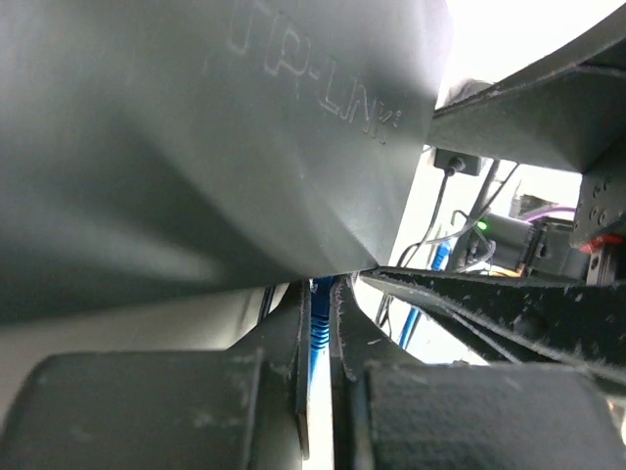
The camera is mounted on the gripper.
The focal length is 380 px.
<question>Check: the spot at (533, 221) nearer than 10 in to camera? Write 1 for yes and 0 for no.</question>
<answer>0</answer>
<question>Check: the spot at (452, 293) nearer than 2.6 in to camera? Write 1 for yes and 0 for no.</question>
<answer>0</answer>
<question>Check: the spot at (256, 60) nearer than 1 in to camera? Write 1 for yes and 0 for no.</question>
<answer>0</answer>
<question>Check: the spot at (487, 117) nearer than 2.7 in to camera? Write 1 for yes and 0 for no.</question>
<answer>0</answer>
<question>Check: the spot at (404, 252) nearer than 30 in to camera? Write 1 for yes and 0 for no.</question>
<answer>1</answer>
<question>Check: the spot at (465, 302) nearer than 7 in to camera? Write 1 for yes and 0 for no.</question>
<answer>1</answer>
